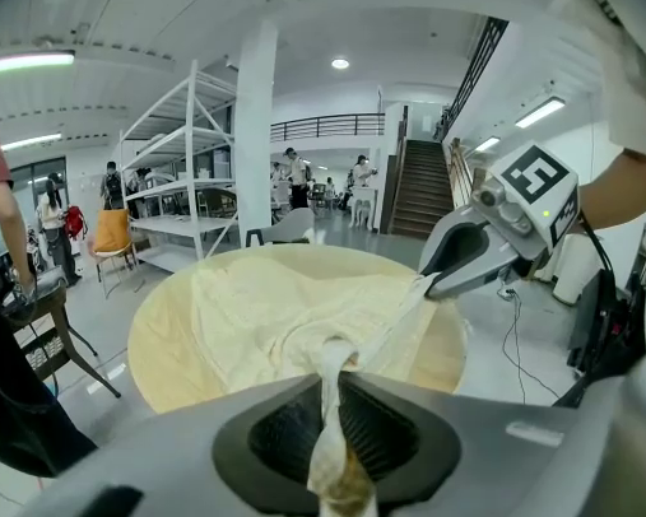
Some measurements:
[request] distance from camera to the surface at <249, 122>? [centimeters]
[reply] Looks like 146.7 cm.
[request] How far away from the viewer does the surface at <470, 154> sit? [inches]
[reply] Somewhere near 146.3 in.
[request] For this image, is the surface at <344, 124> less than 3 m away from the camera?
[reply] no
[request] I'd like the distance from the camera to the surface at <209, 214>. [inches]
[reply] Depth: 92.8 in.
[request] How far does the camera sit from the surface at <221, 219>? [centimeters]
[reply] That's 197.9 cm.
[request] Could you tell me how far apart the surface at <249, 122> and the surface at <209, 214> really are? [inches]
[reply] The distance is about 54.1 in.
